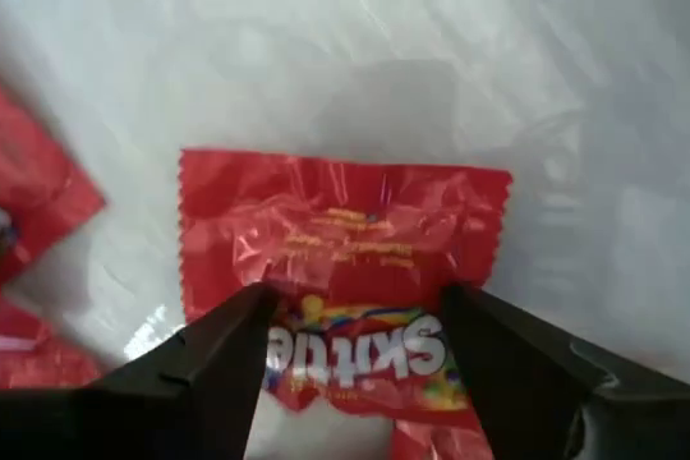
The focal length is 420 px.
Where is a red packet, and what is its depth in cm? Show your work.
Position in the image: (355, 234)
Edge pixels: (322, 395), (347, 163)
Apparent size = sqrt((347 - 322)^2 + (395 - 163)^2) = 233 px
Real size ≈ 6.0 cm
Distance from the camera = focal length * real size / apparent size = 420 * 6.0 / 233 = 10.8 cm
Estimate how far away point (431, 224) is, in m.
0.100
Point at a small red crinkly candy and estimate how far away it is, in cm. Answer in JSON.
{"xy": [9, 196], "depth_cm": 11.7}
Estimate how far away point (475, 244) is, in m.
0.102
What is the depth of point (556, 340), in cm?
7.2
